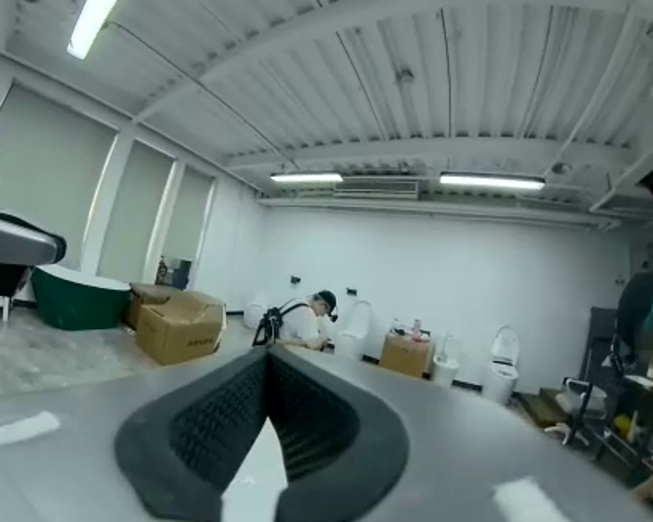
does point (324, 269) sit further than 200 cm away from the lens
Yes
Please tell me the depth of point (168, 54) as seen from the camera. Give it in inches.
55.9
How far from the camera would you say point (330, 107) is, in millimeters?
2260
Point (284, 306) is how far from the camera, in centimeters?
220.5
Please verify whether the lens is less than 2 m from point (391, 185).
No
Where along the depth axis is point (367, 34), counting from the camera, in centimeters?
132.0
